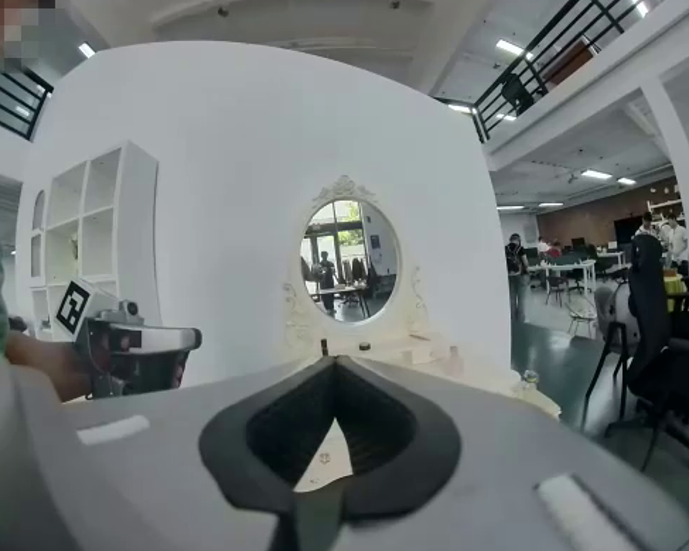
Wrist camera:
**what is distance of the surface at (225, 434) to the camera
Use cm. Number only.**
5.4

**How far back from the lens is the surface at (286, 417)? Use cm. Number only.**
7.9

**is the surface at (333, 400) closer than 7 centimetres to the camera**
no

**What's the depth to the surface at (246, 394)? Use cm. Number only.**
8.0

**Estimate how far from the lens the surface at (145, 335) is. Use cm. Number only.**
17.6

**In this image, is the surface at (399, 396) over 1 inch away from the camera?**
yes

